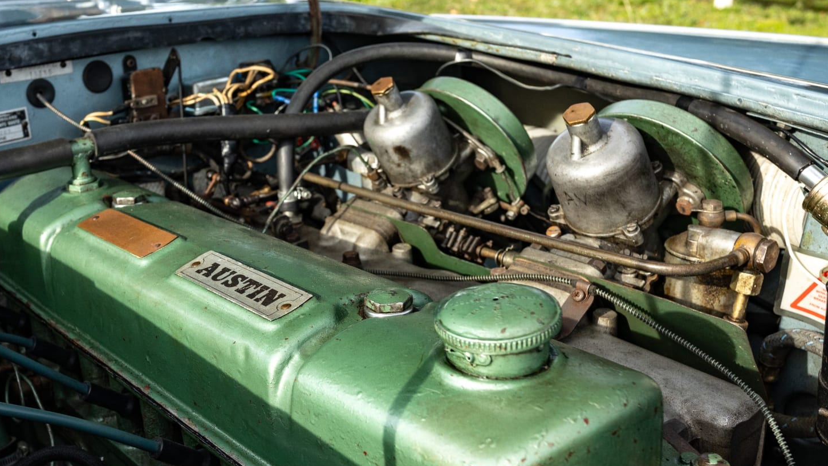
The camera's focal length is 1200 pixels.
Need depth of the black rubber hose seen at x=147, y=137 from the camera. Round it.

~88 cm.

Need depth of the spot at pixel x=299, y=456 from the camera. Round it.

~68 cm.

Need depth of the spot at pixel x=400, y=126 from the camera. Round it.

~92 cm.

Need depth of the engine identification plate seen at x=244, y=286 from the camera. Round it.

~74 cm.

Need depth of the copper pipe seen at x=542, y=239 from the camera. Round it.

~84 cm.

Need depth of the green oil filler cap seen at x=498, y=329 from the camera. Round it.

~62 cm.

